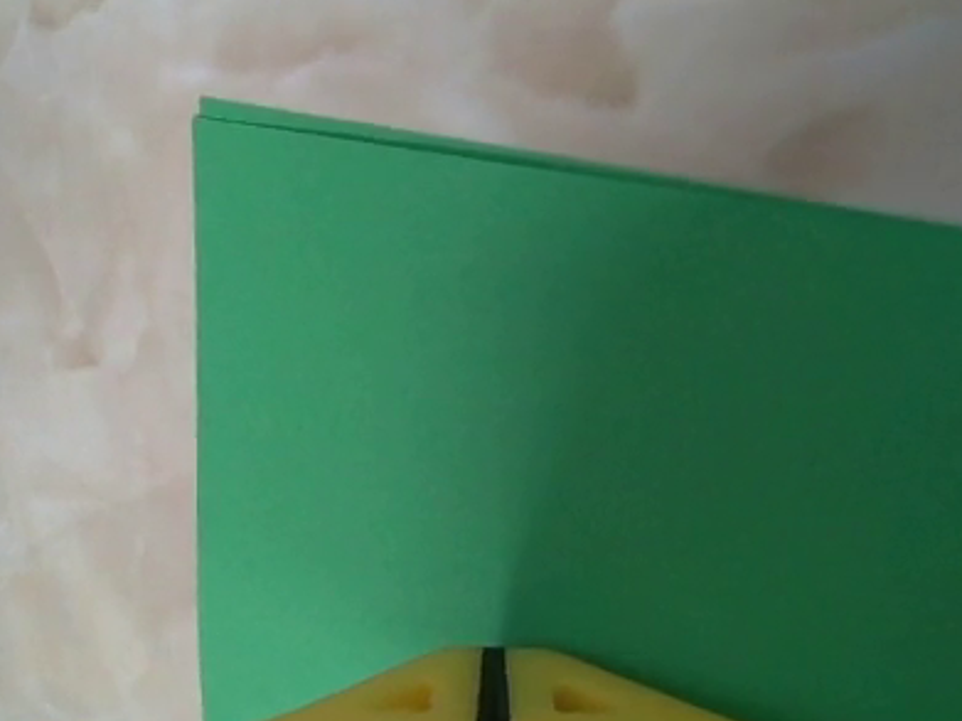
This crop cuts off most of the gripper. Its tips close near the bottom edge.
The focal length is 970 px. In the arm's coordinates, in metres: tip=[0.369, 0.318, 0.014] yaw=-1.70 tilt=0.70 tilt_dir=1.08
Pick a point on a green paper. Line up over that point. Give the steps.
Green paper: at (832, 473)
Going straight down, the gripper lands at: (515, 683)
Gap right in the image ≈ 0.029 m
Gap up in the image ≈ 0.029 m
Image right, in the arm's axes = (cos(yaw), sin(yaw)) = (cos(-1.70), sin(-1.70)) = (-0.129, -0.992)
Image up, in the arm's axes = (-sin(yaw), cos(yaw)) = (0.992, -0.129)
Move = gap right * image right + gap up * image up = 0.029 * (-0.129, -0.992) + 0.029 * (0.992, -0.129) = (0.025, -0.033) m
Goal = tip + move = (0.369, 0.318) + (0.025, -0.033) = (0.394, 0.285) m
Length of the move = sqrt(0.025^2 + (-0.033)^2) = 0.041 m
Lined up to begin with (within 0.02 m)? 0.041 >= 0.02, so no
